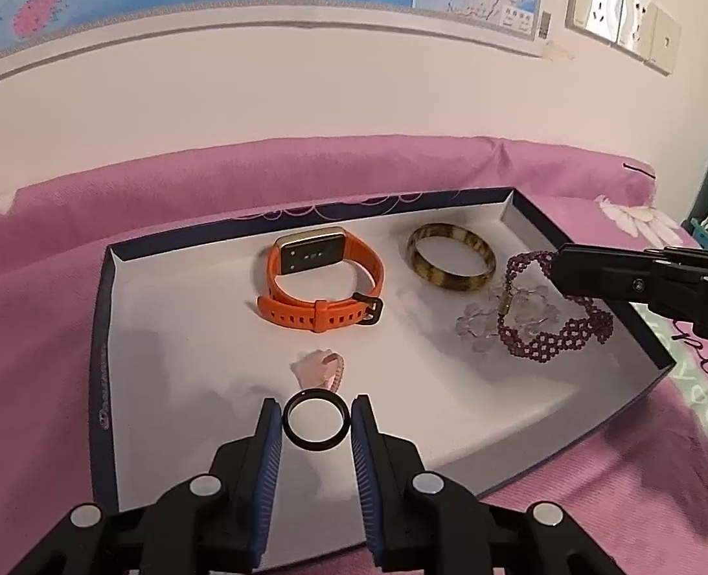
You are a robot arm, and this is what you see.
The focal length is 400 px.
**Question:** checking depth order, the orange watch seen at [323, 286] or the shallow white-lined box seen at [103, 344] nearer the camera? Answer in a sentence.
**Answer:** Checking the orange watch seen at [323, 286] against the shallow white-lined box seen at [103, 344], the one with less depth is the shallow white-lined box.

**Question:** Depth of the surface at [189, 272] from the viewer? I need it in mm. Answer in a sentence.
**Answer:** The camera is separated from the surface at [189, 272] by 223 mm.

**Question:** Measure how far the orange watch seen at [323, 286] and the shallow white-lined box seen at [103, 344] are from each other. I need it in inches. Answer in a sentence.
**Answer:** Measured point to point, the orange watch seen at [323, 286] and the shallow white-lined box seen at [103, 344] are 4.9 in apart.

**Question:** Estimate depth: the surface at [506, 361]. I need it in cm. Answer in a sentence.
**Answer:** Relative to the camera, the surface at [506, 361] sits at a depth of 20.8 cm.

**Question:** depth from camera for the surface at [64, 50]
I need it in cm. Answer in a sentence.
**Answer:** The distance from the camera to the surface at [64, 50] is 18.2 cm.

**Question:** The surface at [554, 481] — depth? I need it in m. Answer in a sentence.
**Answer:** Seen from the camera, the surface at [554, 481] lies at a depth of 0.158 m.

